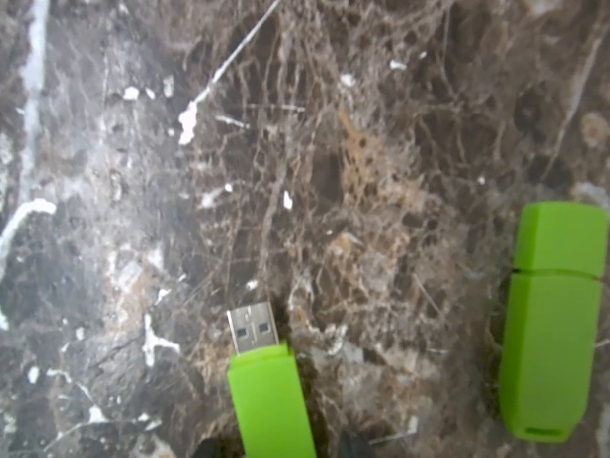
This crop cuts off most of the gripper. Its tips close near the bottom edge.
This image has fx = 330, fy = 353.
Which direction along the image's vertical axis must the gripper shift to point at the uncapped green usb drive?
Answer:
Direction: up.
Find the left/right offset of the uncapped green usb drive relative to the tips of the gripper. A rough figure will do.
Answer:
Approximately 3 mm left.
